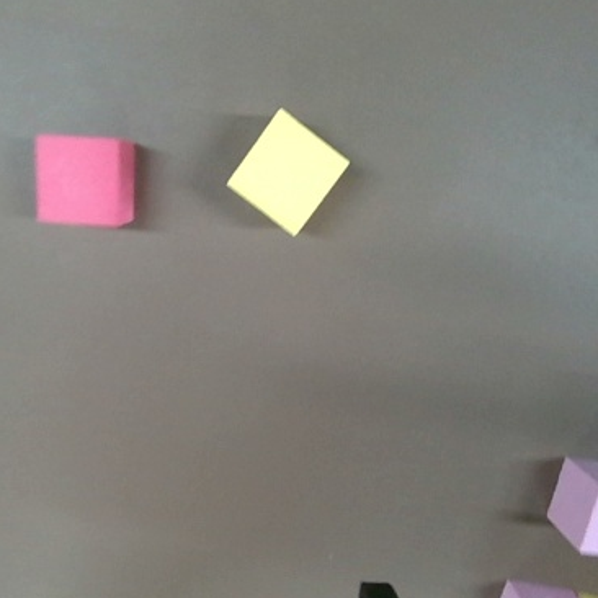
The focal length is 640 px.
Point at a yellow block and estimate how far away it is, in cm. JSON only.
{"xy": [291, 167], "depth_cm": 43.3}
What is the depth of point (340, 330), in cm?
52.9
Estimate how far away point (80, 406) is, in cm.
56.5
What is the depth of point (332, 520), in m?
0.584
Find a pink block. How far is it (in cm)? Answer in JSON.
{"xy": [84, 172], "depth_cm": 44.7}
